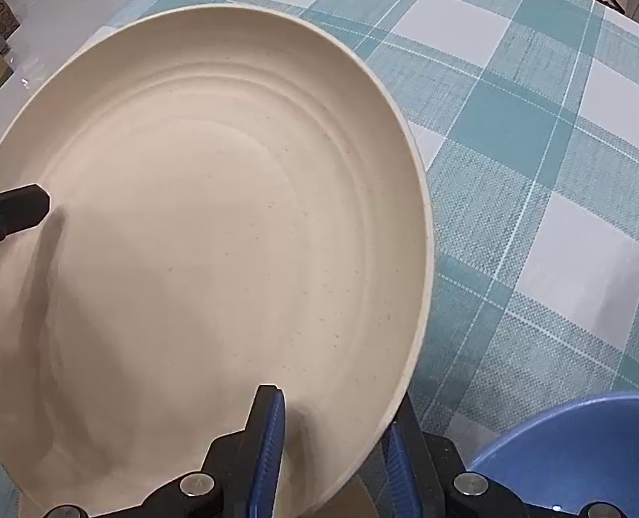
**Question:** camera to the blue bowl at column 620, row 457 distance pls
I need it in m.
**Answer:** ~0.138 m

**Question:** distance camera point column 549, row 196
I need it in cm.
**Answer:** ~24.3 cm

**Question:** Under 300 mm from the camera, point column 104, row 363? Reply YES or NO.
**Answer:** YES

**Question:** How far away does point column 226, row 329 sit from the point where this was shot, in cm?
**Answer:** ~14.3 cm

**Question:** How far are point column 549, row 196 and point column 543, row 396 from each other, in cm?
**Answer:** ~11.9 cm

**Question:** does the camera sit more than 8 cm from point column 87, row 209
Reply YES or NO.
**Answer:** YES

